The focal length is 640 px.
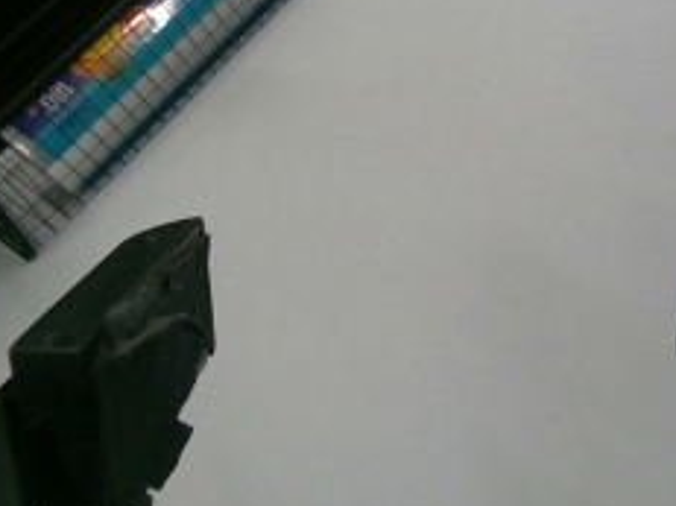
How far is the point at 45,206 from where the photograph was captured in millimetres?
428

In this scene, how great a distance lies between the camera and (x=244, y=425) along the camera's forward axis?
266 mm

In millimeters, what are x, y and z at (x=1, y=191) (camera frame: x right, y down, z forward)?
(-207, -39, 409)

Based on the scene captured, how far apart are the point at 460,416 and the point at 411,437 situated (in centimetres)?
1.9

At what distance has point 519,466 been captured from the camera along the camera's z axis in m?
0.200

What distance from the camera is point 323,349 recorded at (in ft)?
0.877

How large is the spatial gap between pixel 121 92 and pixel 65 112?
3.7 cm

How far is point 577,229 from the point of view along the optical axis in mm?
235

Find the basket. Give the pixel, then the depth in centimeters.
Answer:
(51, 89), 40.1 centimeters

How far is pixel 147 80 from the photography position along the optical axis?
0.432 m

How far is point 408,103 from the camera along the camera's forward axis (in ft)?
1.080

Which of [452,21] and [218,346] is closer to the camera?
[218,346]

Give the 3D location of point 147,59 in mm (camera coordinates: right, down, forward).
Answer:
(-125, -129, 427)

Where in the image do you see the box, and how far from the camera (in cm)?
(168, 7), 42.3 cm

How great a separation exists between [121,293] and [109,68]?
0.379 m

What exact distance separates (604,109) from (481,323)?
10.9cm

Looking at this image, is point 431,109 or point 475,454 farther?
point 431,109

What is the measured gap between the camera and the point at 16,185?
16.22 inches

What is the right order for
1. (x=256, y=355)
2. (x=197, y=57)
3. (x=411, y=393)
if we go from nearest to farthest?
(x=411, y=393), (x=256, y=355), (x=197, y=57)
